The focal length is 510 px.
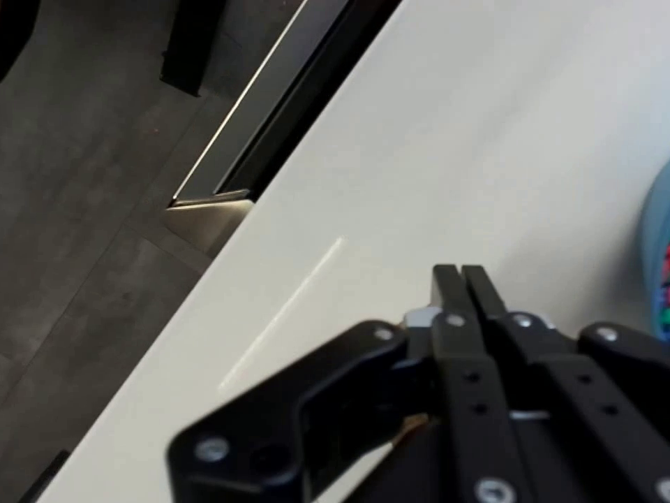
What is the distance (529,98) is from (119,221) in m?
1.179

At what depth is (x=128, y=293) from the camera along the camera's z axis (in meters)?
1.301

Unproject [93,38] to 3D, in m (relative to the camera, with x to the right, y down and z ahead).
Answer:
(-0.514, -0.456, 1.126)

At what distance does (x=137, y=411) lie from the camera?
0.292 metres

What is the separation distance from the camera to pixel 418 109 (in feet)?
0.777

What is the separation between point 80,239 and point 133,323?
0.784 ft

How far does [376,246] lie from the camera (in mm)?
258

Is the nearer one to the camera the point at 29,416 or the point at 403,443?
the point at 403,443

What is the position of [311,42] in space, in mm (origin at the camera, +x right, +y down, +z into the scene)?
(-13, -115, 285)

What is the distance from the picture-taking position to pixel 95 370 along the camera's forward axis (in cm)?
136.4

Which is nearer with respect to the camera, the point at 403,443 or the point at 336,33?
the point at 403,443

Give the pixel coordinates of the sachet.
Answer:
(418, 420)

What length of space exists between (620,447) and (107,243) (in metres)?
1.331

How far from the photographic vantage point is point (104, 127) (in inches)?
46.57

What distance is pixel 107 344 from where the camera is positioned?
52.85 inches

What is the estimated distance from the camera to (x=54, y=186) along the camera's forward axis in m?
1.231

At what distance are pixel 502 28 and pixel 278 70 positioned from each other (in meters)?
0.125
